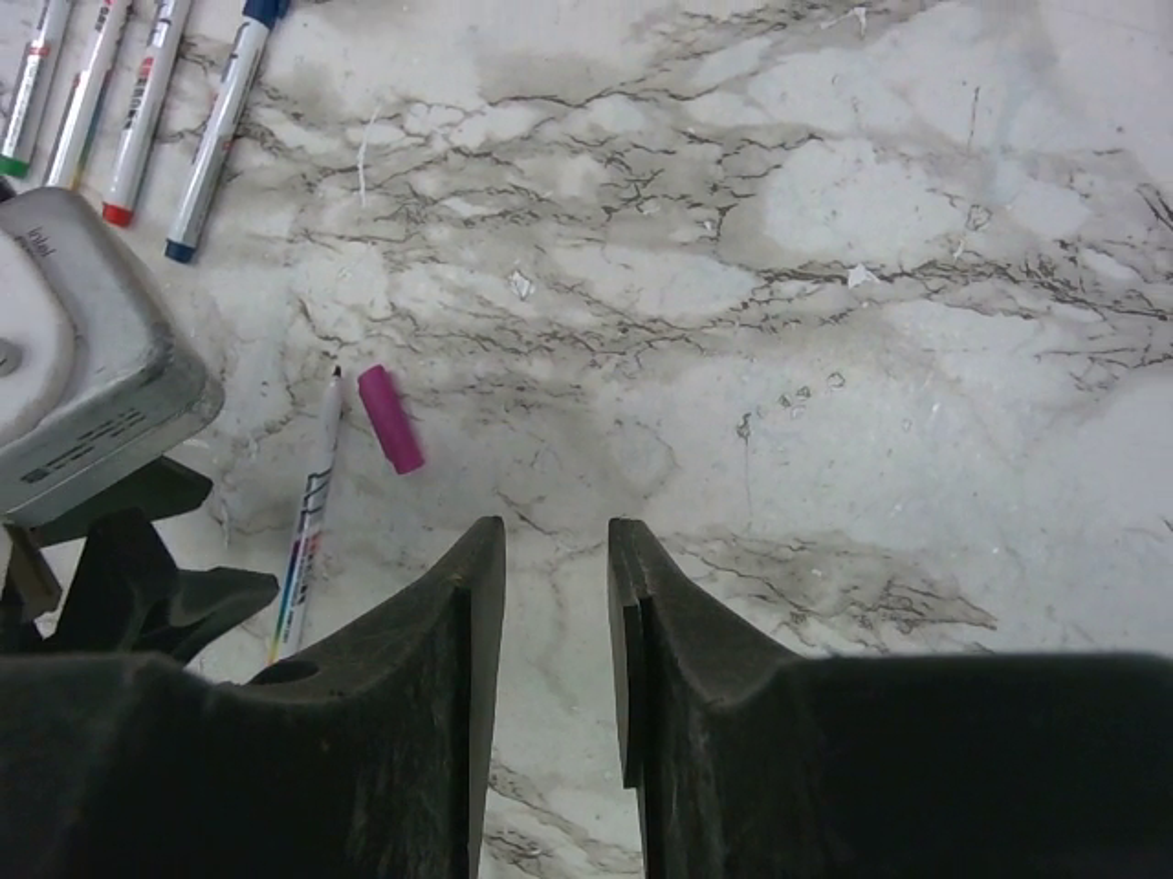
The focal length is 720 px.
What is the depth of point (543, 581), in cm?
27.6
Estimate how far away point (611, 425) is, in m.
0.270
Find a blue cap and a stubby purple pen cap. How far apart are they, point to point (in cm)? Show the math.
Blue cap: pixel (176, 251), depth ≈ 29.0 cm
Stubby purple pen cap: pixel (376, 385), depth ≈ 27.5 cm
Gap across the image ≈ 10.2 cm
Depth gap = 29.0 − 27.5 = 1.5 cm
Total distance = √(gap across the image² + depth gap²) = √(10.2² + 1.5²) = 10.3 cm
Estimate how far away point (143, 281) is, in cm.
11.6
